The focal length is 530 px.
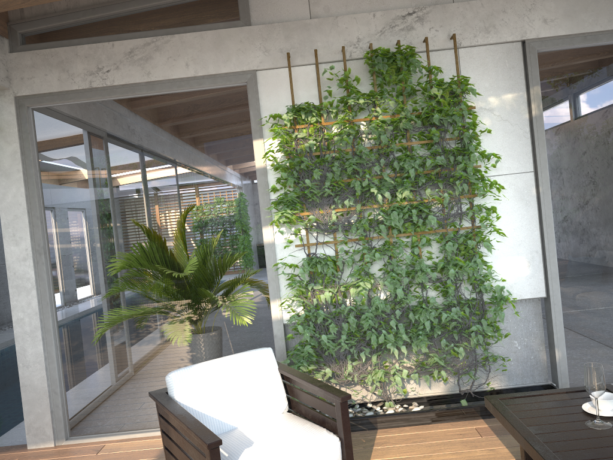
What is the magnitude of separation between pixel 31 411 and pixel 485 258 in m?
3.61

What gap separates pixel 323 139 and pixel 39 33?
231 centimetres

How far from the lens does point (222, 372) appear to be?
9.86ft

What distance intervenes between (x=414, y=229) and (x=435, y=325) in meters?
0.71

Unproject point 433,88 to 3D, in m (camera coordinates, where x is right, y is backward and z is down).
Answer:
(0.89, -3.73, -0.99)

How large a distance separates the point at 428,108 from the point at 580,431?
2316 millimetres

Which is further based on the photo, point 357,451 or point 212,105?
point 212,105

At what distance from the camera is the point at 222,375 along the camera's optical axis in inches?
118

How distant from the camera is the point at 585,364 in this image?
252 centimetres

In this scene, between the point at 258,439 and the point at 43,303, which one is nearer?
the point at 258,439

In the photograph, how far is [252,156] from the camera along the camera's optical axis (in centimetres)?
400

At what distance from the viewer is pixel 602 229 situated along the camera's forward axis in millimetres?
3968

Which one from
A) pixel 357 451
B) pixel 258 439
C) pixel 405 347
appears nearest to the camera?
pixel 258 439

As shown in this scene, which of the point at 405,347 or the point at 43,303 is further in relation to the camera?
the point at 43,303

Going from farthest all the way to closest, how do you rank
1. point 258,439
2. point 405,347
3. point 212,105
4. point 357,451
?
point 212,105, point 405,347, point 357,451, point 258,439

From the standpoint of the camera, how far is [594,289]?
398cm

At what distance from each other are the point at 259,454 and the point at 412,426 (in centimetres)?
151

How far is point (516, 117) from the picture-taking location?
12.9 feet

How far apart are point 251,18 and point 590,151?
272 centimetres

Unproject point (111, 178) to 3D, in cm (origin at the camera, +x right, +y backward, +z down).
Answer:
(-148, -402, -39)

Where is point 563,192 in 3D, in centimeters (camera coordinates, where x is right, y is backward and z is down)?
(192, -397, -28)

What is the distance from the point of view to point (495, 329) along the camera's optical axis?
388 cm

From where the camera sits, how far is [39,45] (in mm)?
3973
